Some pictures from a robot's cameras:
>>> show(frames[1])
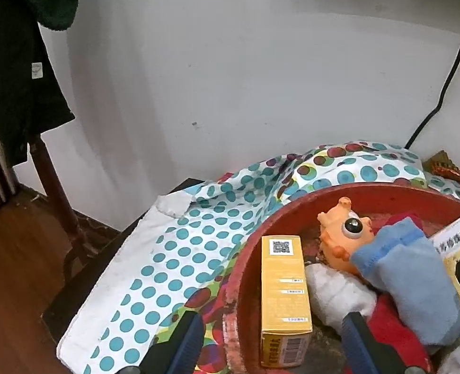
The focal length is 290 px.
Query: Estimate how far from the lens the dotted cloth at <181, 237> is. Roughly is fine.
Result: 0.54 m
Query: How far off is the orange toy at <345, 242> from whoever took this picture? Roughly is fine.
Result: 0.20 m
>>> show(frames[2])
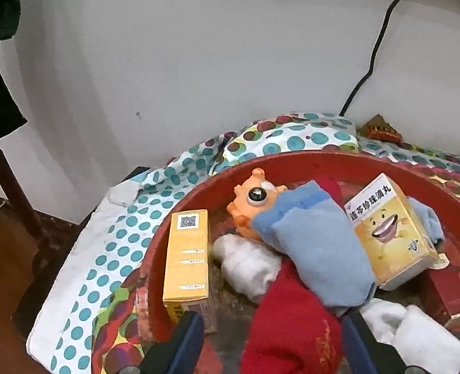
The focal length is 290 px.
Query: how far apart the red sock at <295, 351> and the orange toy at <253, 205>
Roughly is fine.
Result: 0.12 m
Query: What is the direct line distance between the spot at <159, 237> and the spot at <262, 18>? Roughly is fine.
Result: 0.38 m
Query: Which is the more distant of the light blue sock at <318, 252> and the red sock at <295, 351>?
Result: the light blue sock
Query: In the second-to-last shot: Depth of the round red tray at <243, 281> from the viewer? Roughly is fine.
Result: 0.21 m
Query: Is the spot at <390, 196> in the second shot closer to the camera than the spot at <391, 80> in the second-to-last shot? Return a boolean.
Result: true
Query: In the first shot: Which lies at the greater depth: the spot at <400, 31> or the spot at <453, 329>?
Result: the spot at <400, 31>
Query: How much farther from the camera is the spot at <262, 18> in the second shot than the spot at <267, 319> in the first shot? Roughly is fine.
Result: 0.26 m
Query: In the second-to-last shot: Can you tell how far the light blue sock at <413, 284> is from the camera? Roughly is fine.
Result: 0.15 m
